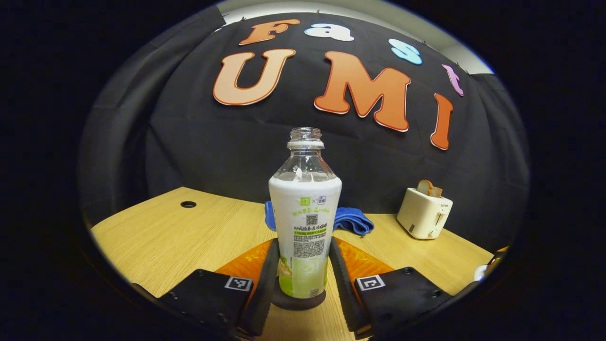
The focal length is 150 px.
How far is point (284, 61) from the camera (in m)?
0.41
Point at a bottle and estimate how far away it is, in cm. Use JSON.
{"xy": [304, 183], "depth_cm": 9.4}
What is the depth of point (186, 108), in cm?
43.1
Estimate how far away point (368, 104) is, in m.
0.43
